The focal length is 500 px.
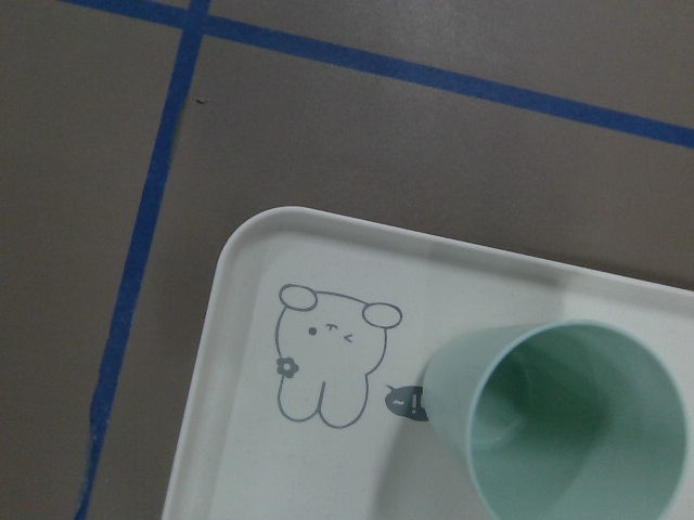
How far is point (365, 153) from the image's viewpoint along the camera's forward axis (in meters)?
0.246

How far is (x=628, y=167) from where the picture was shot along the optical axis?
0.829ft

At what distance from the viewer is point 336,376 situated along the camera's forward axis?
238mm

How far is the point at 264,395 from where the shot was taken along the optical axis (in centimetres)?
23.6

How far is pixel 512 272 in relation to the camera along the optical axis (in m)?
0.244

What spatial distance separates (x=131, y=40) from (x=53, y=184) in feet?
0.260

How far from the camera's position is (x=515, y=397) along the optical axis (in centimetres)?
23.9

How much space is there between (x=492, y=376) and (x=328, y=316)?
8.4cm

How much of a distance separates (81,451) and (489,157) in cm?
24.1

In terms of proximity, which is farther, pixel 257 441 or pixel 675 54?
pixel 675 54

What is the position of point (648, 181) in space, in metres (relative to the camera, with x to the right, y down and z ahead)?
(0.153, -0.039, 0.253)

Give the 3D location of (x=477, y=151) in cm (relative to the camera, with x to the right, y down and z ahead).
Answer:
(6.5, -5.3, 24.9)

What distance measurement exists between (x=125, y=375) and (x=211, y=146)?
117 mm

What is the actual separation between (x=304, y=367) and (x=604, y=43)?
0.729 feet

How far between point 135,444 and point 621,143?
28.1 cm

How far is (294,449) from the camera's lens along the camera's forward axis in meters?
0.236

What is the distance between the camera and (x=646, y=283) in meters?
0.246

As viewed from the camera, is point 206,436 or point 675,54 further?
point 675,54

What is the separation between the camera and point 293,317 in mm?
237

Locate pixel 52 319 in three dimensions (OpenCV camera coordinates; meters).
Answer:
(-0.139, 0.029, 0.236)
